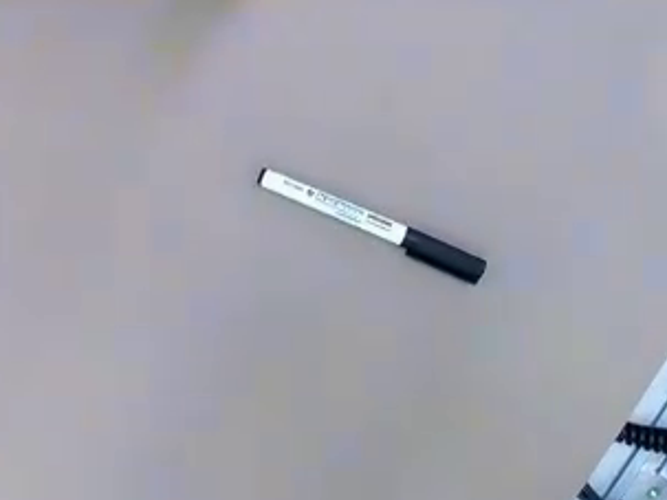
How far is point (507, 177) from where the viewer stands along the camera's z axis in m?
0.45

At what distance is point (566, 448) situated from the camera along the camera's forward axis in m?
0.47

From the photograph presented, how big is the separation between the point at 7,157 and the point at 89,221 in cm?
6.4

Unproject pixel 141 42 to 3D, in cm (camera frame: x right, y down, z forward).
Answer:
(-11.0, -12.0, 43.9)

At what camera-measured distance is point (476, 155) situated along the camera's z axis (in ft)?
1.47

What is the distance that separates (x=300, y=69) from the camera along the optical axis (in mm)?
443

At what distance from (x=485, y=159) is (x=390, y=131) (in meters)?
0.06

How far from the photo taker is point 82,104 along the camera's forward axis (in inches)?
17.40

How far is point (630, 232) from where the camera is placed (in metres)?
0.46

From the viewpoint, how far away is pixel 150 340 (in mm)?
456

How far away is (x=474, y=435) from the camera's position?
0.47m

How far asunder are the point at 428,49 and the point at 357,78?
0.04 m

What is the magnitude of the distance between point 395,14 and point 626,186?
0.17m

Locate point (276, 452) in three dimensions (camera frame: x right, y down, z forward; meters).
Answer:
(-0.035, 0.121, 0.464)

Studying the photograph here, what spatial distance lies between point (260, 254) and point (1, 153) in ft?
0.55

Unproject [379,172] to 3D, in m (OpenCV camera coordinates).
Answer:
(0.026, -0.044, 0.449)

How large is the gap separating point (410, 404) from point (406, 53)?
0.20 m

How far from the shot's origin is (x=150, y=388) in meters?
0.46
